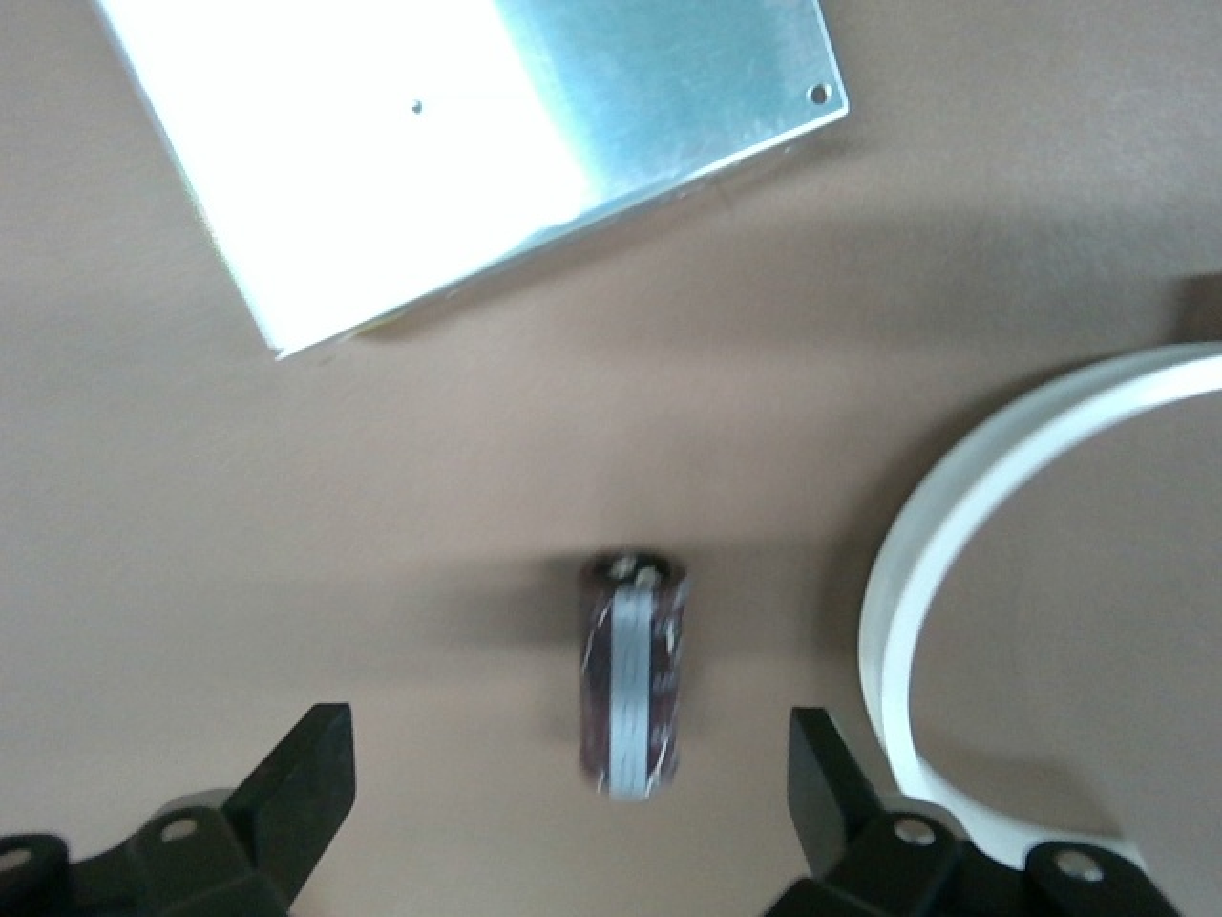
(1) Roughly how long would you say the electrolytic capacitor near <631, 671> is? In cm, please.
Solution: 6.7
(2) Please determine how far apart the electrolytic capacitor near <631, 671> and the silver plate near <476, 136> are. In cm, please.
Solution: 13.0
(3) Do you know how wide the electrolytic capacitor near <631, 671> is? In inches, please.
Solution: 1.0
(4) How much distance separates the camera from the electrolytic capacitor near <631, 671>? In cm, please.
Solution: 19.0
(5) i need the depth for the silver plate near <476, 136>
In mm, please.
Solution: 148
